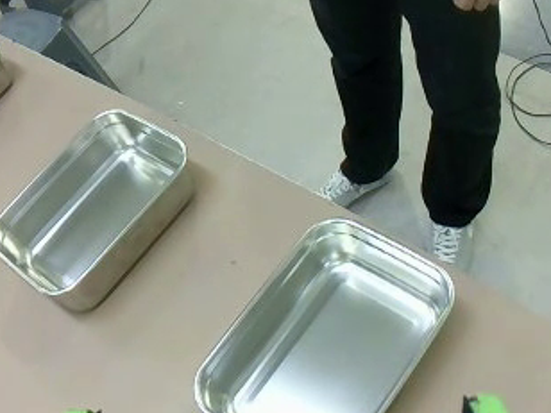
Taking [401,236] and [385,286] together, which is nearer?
[385,286]

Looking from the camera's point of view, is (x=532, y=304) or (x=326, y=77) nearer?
(x=532, y=304)

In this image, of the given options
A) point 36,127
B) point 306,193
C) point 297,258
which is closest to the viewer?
point 297,258

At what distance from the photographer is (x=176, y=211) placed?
23.34 inches

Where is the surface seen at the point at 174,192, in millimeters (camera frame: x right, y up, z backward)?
(-90, 13, -571)

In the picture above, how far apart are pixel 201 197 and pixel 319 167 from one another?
1.17 meters

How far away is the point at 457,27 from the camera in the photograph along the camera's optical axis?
0.96m

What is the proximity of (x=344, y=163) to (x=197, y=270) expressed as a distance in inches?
41.91

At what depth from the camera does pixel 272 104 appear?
1926mm

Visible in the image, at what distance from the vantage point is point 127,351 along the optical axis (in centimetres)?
53.4

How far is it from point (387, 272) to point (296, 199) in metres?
0.12

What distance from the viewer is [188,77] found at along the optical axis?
206.4 cm

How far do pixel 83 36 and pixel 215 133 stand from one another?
0.81 m

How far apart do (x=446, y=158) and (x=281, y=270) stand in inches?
35.19

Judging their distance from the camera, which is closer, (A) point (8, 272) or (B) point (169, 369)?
(B) point (169, 369)

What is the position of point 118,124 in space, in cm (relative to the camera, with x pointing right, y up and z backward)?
(-15.4, 8.3, -62.3)

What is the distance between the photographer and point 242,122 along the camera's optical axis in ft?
6.26

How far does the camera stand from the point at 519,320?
48.5cm

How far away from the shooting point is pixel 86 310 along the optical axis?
0.56 metres

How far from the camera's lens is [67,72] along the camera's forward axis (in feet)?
2.48

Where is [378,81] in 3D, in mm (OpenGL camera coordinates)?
(214, 260, -1312)

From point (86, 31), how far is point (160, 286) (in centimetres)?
201.7

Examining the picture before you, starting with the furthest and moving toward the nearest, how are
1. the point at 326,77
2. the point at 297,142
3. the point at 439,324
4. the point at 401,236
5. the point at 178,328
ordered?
the point at 326,77, the point at 297,142, the point at 401,236, the point at 178,328, the point at 439,324
